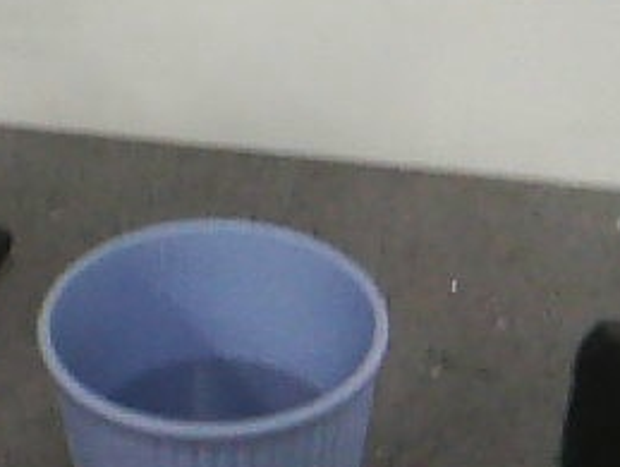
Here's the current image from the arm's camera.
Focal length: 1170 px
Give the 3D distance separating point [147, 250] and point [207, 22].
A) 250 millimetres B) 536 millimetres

A

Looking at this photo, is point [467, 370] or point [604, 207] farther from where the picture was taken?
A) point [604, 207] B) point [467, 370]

A

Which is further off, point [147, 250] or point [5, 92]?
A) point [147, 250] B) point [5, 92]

B

